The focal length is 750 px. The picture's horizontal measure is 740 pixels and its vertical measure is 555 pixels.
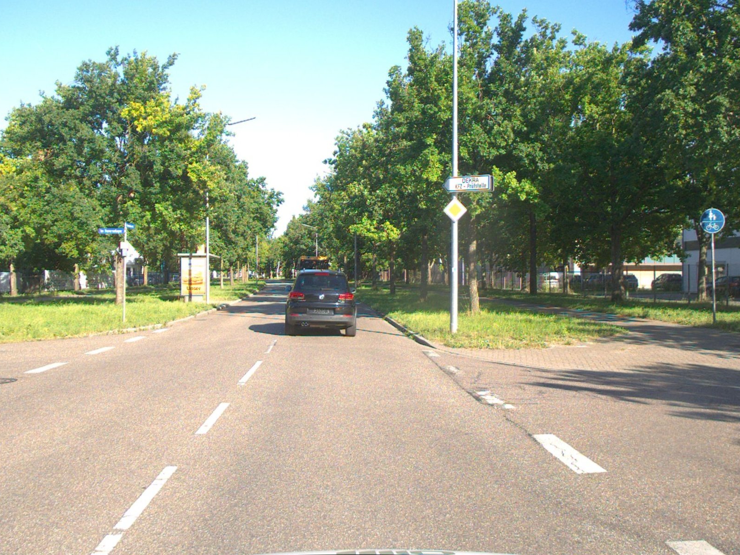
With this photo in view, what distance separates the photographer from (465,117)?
2183cm

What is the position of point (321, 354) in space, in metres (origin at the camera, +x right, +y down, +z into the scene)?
(-0.94, 1.44, 14.57)

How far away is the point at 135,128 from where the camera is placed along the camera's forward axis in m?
28.6

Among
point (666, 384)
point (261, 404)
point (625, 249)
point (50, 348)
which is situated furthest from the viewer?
point (625, 249)

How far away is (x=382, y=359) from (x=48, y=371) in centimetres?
586

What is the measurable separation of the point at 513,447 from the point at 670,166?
2331 cm

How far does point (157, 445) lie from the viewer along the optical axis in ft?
22.0

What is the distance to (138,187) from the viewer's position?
26.7 meters

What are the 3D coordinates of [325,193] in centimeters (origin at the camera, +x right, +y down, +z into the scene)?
(-366, -664, 6147)

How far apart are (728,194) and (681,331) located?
10.2m

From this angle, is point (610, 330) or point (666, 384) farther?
point (610, 330)

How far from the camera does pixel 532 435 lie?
7343 millimetres

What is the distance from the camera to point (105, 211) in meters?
27.7

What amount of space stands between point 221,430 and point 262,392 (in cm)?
245

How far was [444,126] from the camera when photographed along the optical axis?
23934 mm

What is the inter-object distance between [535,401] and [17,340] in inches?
564

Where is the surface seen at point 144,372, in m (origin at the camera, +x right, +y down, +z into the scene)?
(-3.63, 1.45, 11.96)

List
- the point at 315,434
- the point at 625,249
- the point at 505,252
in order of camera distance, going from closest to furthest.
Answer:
1. the point at 315,434
2. the point at 625,249
3. the point at 505,252

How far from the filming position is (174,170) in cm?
2713

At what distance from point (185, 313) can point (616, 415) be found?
65.1ft

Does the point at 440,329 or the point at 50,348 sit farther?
the point at 440,329

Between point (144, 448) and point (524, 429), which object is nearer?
point (144, 448)

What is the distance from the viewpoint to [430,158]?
70.7ft
